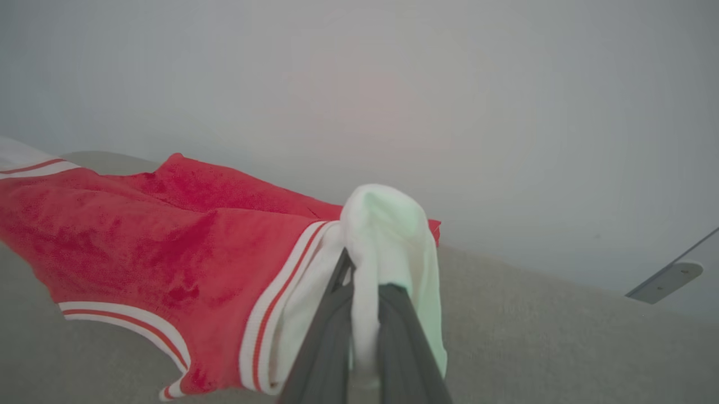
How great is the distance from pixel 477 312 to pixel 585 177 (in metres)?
0.25

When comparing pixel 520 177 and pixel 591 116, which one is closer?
pixel 591 116

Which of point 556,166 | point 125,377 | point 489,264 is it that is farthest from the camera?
point 556,166

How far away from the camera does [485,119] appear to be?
0.35m

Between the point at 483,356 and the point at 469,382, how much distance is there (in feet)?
0.09

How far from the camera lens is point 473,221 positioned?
0.45 meters

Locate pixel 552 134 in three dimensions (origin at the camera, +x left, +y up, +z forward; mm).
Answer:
(-242, 84, 343)

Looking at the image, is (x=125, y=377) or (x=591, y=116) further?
(x=591, y=116)

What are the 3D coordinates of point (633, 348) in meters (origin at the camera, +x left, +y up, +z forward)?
(-0.270, -0.145, 0.261)

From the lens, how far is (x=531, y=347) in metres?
0.26

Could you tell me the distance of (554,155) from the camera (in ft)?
1.17

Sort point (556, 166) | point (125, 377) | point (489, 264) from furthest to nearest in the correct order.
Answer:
point (556, 166) → point (489, 264) → point (125, 377)

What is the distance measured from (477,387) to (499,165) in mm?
274

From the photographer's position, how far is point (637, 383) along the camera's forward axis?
23.6cm

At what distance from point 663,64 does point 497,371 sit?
1.122 feet

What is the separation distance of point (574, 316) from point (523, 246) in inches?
7.15

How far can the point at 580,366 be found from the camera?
0.803ft

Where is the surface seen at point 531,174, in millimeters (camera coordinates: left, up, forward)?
(-238, 37, 380)

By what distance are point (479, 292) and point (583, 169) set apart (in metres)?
0.22

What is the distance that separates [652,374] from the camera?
243 millimetres

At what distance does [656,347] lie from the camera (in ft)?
0.87

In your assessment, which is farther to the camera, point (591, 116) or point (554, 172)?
point (554, 172)

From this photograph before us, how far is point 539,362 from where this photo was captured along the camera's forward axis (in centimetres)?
24.5
